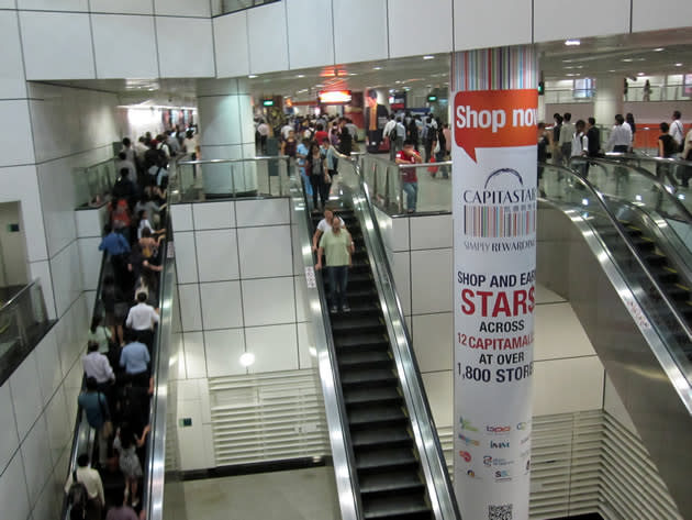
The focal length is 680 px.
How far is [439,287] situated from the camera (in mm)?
10883

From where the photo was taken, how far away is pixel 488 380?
306 inches

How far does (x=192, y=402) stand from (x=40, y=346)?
411cm

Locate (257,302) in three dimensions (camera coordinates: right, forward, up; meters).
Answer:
(-1.78, 13.62, -0.86)

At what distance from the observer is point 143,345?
32.6 ft

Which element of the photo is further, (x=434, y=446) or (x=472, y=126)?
(x=434, y=446)

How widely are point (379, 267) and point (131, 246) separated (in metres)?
5.26

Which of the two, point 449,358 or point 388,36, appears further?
point 449,358

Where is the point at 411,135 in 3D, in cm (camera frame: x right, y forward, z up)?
(230, 2383, 437)

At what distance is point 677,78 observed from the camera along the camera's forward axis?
3002 centimetres

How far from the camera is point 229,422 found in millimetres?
14117

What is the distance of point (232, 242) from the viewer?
1319 centimetres

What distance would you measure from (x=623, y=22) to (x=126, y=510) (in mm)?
7704

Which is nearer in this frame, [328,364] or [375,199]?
[328,364]

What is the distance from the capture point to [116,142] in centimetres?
1836

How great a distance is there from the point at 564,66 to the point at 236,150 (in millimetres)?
7173

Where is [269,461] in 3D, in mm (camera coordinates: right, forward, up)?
(-1609, 14250, -4237)

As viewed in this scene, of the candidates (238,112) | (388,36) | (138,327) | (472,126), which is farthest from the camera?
(238,112)

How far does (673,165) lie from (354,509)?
21.7 feet

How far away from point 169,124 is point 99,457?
29742 millimetres

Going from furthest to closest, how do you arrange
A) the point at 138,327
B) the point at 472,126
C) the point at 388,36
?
the point at 138,327
the point at 388,36
the point at 472,126

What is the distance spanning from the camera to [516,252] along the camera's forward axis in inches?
293

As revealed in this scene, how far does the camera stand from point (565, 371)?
488 inches
